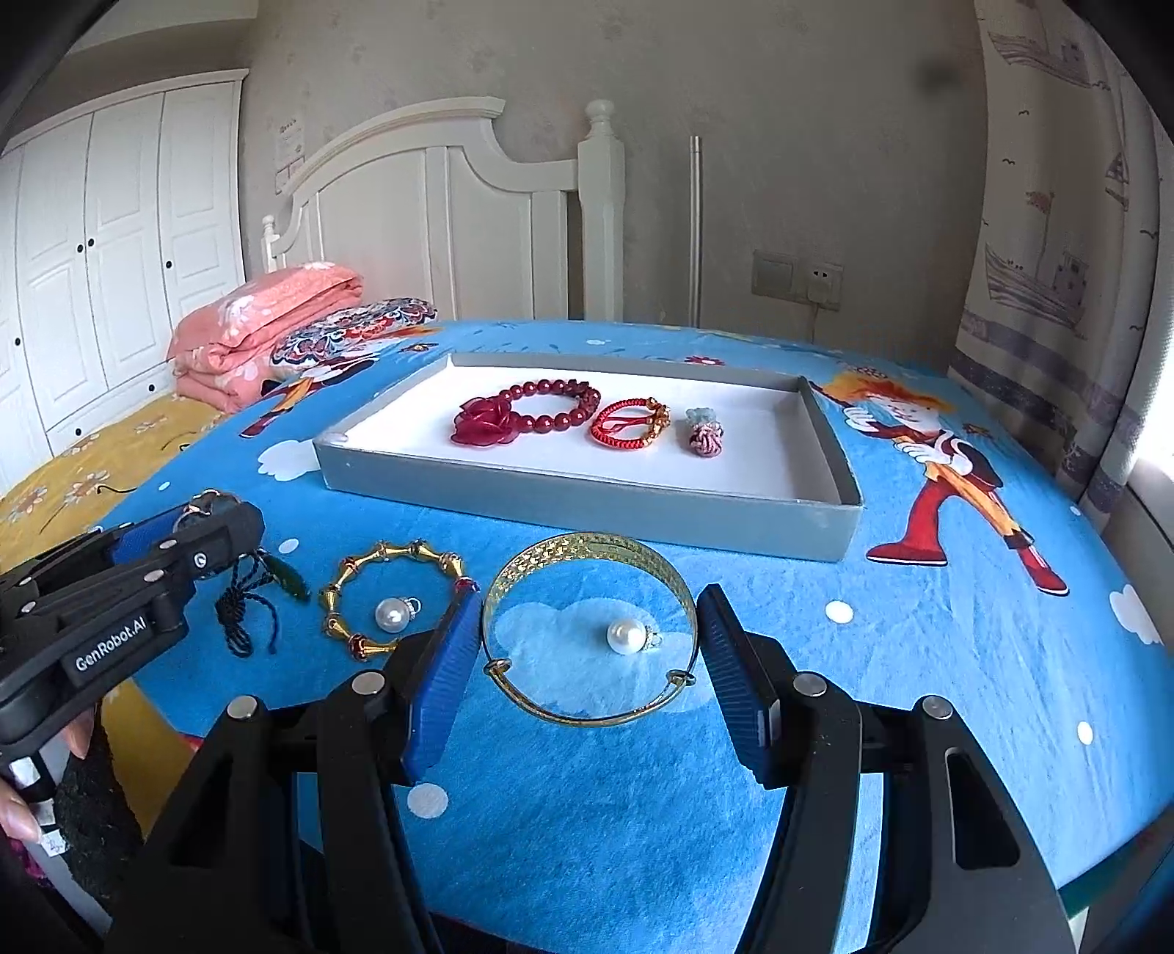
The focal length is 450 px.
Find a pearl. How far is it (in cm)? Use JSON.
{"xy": [625, 634], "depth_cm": 15.1}
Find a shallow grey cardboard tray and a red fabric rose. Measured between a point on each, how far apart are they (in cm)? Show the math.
Shallow grey cardboard tray: at (723, 521), depth ≈ 18.7 cm
Red fabric rose: at (486, 422), depth ≈ 27.4 cm
Offset in the image plane ≈ 13.3 cm
Depth offset = 27.4 - 18.7 = 8.7 cm
Straight-line distance = √(offset in the image plane² + depth offset²) = √(13.3² + 8.7²) = 15.9 cm
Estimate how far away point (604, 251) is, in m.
0.80
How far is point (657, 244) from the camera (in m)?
0.81
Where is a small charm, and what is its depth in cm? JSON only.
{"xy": [706, 435], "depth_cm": 25.9}
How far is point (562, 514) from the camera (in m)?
0.21
